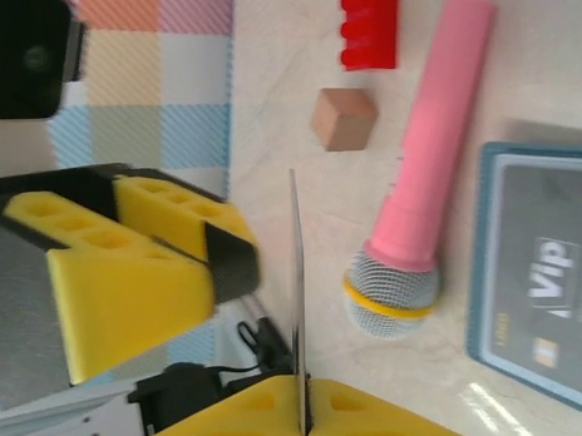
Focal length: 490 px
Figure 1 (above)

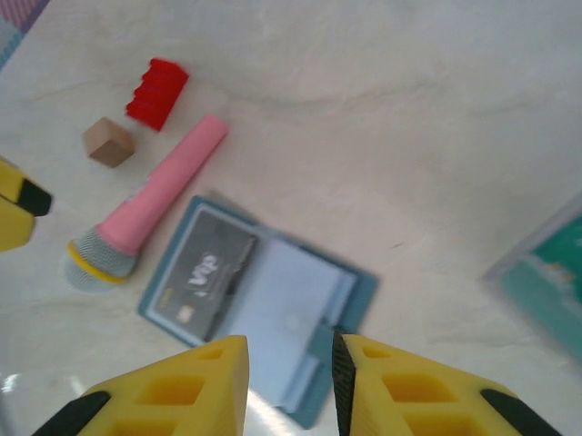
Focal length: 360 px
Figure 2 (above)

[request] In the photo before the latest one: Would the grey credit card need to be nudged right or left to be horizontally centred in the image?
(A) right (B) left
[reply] (B)
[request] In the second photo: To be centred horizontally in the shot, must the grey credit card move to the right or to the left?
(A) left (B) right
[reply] (B)
